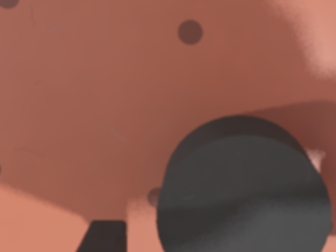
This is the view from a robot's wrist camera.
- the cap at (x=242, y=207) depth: 9.9 centimetres.
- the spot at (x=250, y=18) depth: 10.2 centimetres.
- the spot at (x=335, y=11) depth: 10.0 centimetres.
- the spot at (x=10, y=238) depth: 12.8 centimetres.
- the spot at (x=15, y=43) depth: 11.0 centimetres.
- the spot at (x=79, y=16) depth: 10.6 centimetres.
